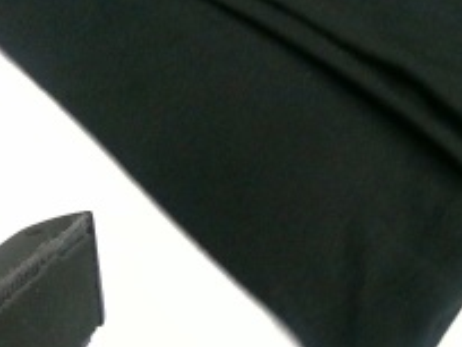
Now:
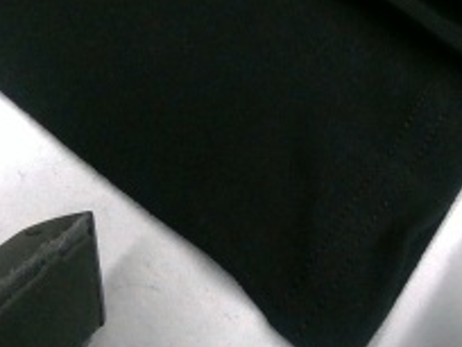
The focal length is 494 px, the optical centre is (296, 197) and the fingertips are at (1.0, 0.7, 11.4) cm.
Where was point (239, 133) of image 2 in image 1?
[307, 227]
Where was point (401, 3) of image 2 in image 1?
[437, 134]
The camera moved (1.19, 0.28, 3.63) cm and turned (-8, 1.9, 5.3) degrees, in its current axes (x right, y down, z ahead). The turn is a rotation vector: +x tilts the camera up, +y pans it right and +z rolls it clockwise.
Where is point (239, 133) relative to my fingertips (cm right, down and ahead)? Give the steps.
Same point in image 1: (307, 227)
Lens distortion: small
Corrected for the turn = (307, 227) rotated by (8, -1.9, -5.3) degrees = (290, 158)
Parallax in x = 290 − 239 = 51 px
Pixels from centre = 290 − 296 = -6 px
Depth = (focal length × move right − pixels from centre × move ahead) ÷ parallax = (494 × 1.19 − (-6) × 3.63) ÷ 51 = (587.86 − (-21.78)) ÷ 51 = 609.64 ÷ 51 = 12.0 cm
Right of the camera = (x − centre x) × depth ÷ focal length = (239 − 296) × 12.0 ÷ 494 = -1.4 cm
Down from the camera = (y − centre y) × depth ÷ focal length = (133 − 197) × 12.0 ÷ 494 = -1.6 cm
From the fingertips = (right, down, depth) − fingertips = (-1.4, -1.6, 12.0) − (1.0, 0.7, 11.4) = (-2.4, -2.3, 0.6) cm
Between the fingers? no
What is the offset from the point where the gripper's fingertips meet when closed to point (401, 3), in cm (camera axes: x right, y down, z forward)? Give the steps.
Same point in image 1: (437, 134)
Lens distortion: small
Corrected for the turn = (437, 134) rotated by (8, -1.9, -5.3) degrees = (414, 51)
Parallax in y = 51 − 3 = 48 px
Pixels from centre = 51 − 197 = -146 px
Depth = (focal length × move down − pixels from centre × move ahead) ÷ parallax = (494 × 0.28 − (-146) × 3.63) ÷ 48 = (138.32 − (-529.98)) ÷ 48 = 668.3 ÷ 48 = 13.9 cm
Right of the camera = (x − centre x) × depth ÷ focal length = (401 − 296) × 13.9 ÷ 494 = 3.0 cm
Down from the camera = (y − centre y) × depth ÷ focal length = (3 − 197) × 13.9 ÷ 494 = -5.5 cm
From the fingertips = (right, down, depth) − fingertips = (3.0, -5.5, 13.9) − (1.0, 0.7, 11.4) = (2.0, -6.2, 2.5) cm
Between the fingers? no
